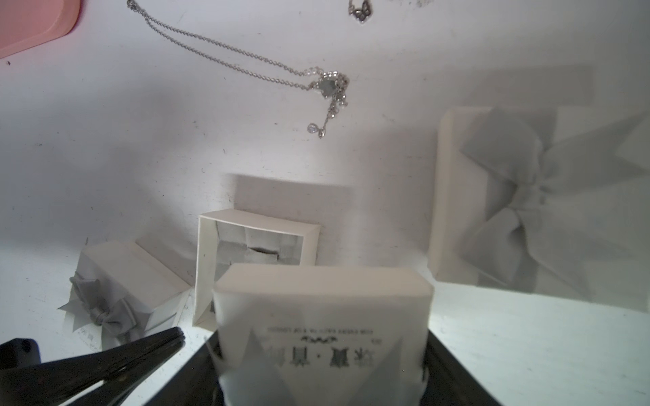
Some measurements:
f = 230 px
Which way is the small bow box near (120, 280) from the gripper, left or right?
Left for the small bow box near (120, 280).

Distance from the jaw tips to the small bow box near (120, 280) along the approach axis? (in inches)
About 2 in, forward only.

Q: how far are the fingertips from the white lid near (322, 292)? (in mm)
My estimate: 32 mm.

